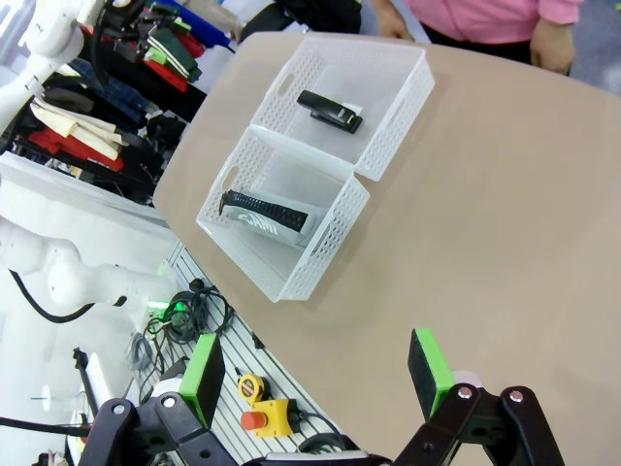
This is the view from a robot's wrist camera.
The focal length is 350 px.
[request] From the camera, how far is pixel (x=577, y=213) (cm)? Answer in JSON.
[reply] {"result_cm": 33.4}
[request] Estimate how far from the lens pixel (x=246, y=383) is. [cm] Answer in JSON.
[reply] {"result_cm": 69.7}
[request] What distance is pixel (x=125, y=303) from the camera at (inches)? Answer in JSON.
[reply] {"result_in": 35.0}
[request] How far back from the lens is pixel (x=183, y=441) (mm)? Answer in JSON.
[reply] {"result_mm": 78}
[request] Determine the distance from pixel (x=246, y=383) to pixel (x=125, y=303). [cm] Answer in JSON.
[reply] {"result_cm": 44.8}
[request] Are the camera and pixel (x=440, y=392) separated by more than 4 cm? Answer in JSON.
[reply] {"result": true}
